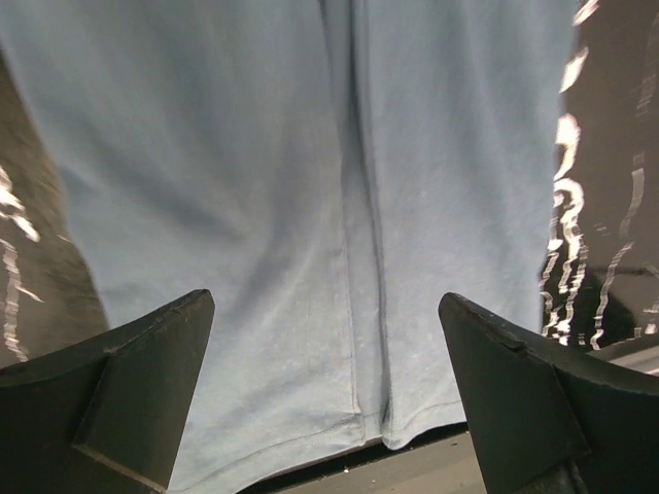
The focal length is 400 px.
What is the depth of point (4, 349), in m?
0.195
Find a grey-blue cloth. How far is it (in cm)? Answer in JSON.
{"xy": [333, 164], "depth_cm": 18.8}
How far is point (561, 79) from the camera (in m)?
0.195
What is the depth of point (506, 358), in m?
0.096
